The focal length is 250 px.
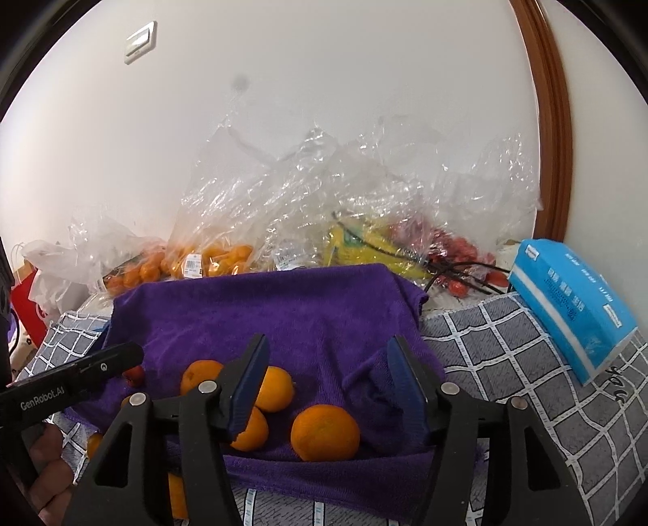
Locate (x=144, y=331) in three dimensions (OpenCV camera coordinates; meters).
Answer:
(-0.228, 0.068, 0.242)

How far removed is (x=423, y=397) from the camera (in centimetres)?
7.0

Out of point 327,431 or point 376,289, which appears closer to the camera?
point 327,431

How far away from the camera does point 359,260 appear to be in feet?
0.95

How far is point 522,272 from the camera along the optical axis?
0.678ft

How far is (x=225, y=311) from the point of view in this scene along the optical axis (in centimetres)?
26.9

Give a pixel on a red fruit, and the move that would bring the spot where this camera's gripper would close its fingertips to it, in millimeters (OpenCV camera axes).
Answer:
[136,374], offset (-182, 56, 39)

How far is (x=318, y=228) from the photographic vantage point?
0.31 m

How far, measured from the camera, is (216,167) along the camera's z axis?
30.5 cm

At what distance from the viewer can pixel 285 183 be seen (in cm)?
32.9

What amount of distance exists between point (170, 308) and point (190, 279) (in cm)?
4.8

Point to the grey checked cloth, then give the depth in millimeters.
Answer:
(506, 364), 161 millimeters

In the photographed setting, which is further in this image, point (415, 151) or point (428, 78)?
point (428, 78)

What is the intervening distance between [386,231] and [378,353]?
0.494 ft

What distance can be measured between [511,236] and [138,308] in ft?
1.97

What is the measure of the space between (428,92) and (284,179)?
0.27 meters

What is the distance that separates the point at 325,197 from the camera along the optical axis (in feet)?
1.02

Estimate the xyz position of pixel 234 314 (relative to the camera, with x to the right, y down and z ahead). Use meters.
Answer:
(-0.107, 0.043, 0.265)

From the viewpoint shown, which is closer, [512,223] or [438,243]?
[438,243]

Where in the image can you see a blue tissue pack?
[575,300]
